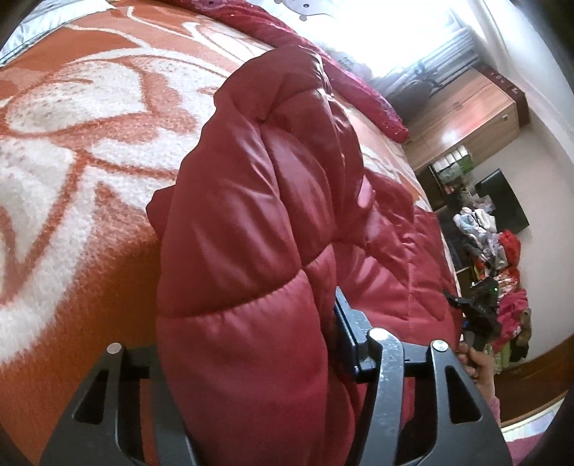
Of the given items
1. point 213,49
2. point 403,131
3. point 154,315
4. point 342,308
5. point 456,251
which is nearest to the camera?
point 342,308

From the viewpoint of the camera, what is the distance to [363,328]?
0.080 m

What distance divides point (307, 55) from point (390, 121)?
1.219 meters

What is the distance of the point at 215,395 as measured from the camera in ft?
0.163

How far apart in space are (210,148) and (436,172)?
236.5cm

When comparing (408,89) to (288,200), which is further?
(408,89)

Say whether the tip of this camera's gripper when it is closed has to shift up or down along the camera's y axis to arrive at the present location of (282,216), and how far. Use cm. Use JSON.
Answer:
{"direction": "up", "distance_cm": 4.2}

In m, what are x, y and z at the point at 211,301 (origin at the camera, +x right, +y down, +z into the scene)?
(-0.020, 0.021, 0.064)

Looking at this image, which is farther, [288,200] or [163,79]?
[163,79]

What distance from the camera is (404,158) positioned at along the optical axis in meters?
1.051

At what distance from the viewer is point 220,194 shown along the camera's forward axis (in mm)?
76

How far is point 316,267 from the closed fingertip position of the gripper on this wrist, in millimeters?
49

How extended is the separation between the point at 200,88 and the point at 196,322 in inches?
13.80

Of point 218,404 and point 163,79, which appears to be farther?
point 163,79

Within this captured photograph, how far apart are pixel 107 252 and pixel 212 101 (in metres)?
0.267

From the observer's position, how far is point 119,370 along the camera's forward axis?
0.051 metres

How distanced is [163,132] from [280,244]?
0.212 m

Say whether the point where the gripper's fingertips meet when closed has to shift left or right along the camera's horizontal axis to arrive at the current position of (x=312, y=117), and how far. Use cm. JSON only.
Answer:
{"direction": "right", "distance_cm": 2.2}

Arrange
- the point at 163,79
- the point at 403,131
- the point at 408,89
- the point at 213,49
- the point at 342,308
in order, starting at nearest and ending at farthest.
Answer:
the point at 342,308 → the point at 163,79 → the point at 213,49 → the point at 403,131 → the point at 408,89

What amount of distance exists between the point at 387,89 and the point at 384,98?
0.490 meters

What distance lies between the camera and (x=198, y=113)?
0.251 metres

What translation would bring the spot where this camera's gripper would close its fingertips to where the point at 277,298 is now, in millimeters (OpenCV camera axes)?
(1, -14, -60)

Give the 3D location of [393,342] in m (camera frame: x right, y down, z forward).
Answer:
(0.044, 0.040, 0.067)

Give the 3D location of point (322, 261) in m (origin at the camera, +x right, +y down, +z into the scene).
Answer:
(0.020, 0.011, 0.093)

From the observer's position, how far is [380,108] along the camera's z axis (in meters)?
0.976

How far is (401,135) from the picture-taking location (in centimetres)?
108.3

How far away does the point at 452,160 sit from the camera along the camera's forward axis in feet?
5.159
